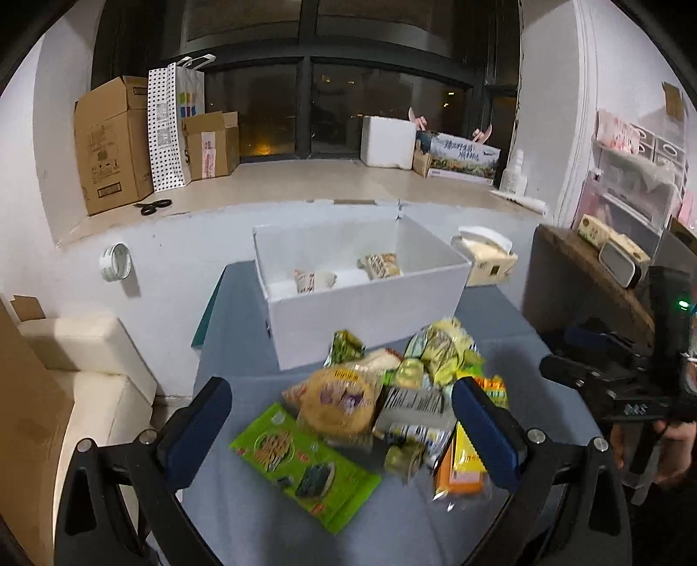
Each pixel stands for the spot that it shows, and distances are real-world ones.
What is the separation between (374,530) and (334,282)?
1.244 ft

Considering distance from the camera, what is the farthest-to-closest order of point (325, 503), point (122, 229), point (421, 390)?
point (122, 229), point (421, 390), point (325, 503)

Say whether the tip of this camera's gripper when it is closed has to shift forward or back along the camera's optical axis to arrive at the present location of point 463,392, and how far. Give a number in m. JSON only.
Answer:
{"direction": "back", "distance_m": 0.034}

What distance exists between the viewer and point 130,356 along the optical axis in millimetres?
607

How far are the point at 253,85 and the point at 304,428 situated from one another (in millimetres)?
1074

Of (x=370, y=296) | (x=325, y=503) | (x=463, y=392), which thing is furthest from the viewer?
(x=370, y=296)

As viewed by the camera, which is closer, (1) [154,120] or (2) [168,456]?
(2) [168,456]

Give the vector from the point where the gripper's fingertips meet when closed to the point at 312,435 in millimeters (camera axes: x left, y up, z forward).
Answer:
(33, -108, 129)

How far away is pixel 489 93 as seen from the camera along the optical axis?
750mm

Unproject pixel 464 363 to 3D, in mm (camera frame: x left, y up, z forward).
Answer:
(-160, -83, 325)

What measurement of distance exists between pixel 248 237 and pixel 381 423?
0.44 m

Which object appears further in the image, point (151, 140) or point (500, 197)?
point (500, 197)

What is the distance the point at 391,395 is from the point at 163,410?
0.99m

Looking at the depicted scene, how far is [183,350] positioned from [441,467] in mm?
738

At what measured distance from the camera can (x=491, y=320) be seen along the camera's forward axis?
1.444 feet

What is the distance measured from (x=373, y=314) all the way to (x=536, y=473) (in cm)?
29.0

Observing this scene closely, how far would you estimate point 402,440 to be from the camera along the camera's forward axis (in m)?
0.23

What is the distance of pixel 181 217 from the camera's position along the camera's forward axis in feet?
1.51

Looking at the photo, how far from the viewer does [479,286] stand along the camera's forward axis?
52.3 centimetres

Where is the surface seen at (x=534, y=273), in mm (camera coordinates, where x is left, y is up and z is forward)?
(-650, 95, 743)

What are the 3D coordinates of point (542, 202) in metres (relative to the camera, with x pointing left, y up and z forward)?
(-0.623, 0.310, 0.626)

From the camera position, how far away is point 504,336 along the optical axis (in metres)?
0.41

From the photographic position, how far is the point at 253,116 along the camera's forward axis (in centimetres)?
78.8

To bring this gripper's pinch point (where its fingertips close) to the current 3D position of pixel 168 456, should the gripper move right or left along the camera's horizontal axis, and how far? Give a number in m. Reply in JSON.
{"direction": "left", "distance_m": 0.051}

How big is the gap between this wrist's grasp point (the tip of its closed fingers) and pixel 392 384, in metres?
0.19

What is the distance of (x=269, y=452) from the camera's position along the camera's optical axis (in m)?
0.24

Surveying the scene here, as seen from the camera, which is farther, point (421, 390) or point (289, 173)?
point (289, 173)
